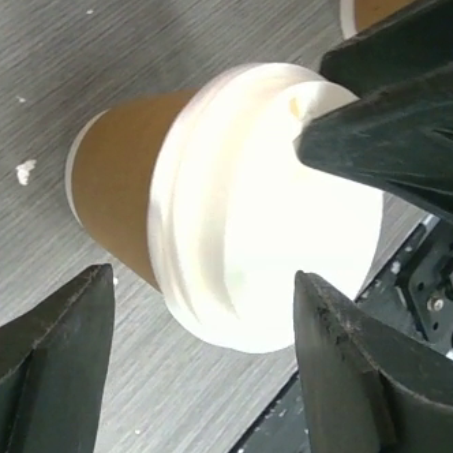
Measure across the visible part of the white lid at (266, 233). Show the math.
Real span: about 8.3 cm
Edges: (266, 64), (266, 351)
Span in the image = 351 - 64 = 287 px
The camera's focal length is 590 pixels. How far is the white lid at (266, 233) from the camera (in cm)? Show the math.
Depth = focal length * real span / span in the image = 590 * 8.3 / 287 = 17.1 cm
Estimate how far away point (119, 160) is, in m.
0.19
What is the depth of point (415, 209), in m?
0.39
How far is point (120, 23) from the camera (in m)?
0.24
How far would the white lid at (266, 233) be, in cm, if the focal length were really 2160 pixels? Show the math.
Depth = focal length * real span / span in the image = 2160 * 8.3 / 287 = 62.5 cm
